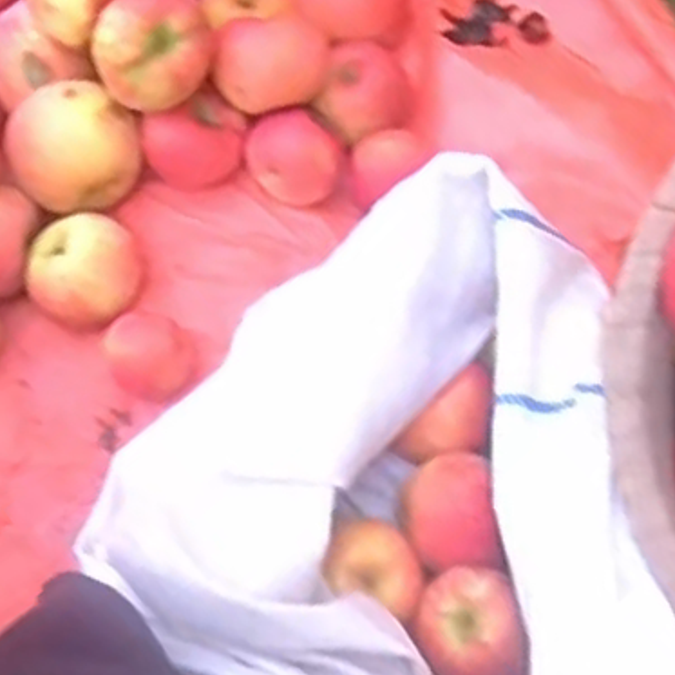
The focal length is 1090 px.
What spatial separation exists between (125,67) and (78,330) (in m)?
0.182

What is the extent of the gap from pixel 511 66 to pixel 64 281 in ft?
1.127

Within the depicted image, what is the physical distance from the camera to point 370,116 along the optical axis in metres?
0.738

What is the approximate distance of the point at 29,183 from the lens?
2.366ft

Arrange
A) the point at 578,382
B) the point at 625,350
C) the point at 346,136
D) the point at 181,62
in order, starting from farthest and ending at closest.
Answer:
the point at 346,136
the point at 181,62
the point at 578,382
the point at 625,350

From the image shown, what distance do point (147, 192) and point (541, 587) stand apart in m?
0.400

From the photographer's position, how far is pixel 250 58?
696mm

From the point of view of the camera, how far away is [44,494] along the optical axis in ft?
2.336

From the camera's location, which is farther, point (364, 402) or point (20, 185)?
point (20, 185)

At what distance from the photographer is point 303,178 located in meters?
0.714

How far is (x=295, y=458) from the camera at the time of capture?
56.5 centimetres

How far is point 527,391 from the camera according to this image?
599 mm

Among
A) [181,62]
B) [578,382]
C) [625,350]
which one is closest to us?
[625,350]

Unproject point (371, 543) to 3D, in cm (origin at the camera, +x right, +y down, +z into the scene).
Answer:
(1.8, 11.1, 59.9)

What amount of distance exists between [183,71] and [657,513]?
37.9 centimetres

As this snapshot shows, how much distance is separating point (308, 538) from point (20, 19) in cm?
42.8

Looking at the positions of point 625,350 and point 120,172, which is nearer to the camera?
point 625,350

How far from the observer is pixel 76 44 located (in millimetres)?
683

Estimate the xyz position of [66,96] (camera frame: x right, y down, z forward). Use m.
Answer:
(-0.181, -0.161, 0.712)

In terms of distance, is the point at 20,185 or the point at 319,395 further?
the point at 20,185

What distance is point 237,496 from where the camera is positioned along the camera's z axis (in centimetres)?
55.0

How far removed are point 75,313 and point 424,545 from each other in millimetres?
282

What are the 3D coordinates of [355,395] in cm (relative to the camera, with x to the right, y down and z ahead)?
(0.9, 3.1, 58.4)
